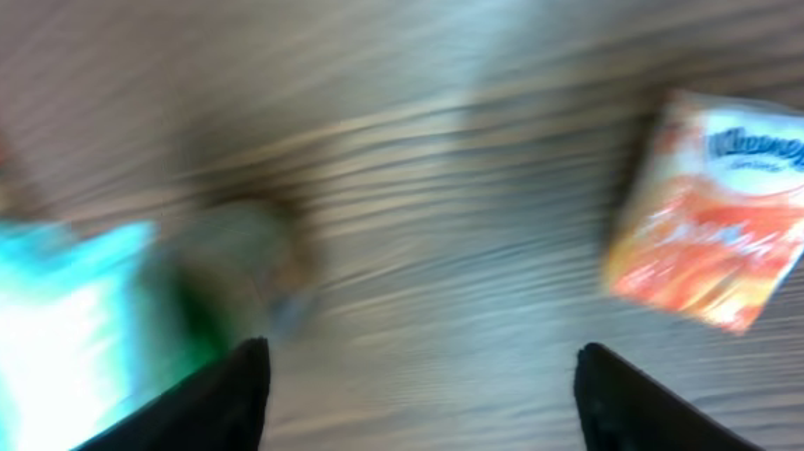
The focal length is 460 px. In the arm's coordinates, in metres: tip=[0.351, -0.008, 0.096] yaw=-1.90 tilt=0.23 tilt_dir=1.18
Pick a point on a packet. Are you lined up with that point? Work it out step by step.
Packet: pixel (748, 164)
Going straight down, the gripper lands at: (484, 182)
Error right in the picture ≈ 0.081 m
Error up in the picture ≈ 0.025 m
Picture right, in the arm's axes = (cos(yaw), sin(yaw)) = (cos(-1.90), sin(-1.90)) = (-0.323, -0.946)
Picture up, in the arm's axes = (-sin(yaw), cos(yaw)) = (0.946, -0.323)
Move = error right * picture right + error up * picture up = 0.081 * (-0.323, -0.946) + 0.025 * (0.946, -0.323) = (-0.003, -0.085) m
Goal = tip + move = (0.351, -0.008) + (-0.003, -0.085) = (0.348, -0.093) m
Length of the move = sqrt((-0.003)^2 + (-0.085)^2) = 0.085 m
Lined up (within 0.02 m)? 0.085 >= 0.02, so no
